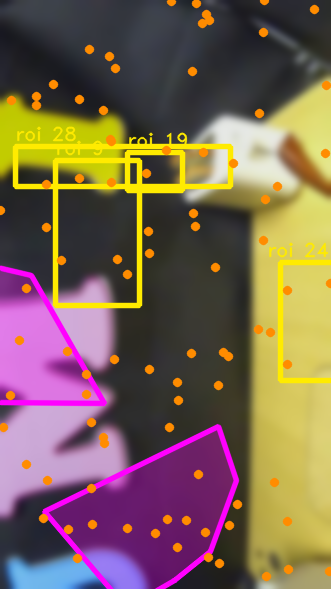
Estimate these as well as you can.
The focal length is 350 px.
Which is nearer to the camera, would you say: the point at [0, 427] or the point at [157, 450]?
The point at [0, 427]
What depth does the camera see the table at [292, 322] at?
570 mm
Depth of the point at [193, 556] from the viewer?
578 mm
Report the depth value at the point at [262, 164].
506 mm
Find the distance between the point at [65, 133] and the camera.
553 mm
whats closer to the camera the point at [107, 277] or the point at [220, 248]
The point at [107, 277]
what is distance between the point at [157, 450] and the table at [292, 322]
365 mm
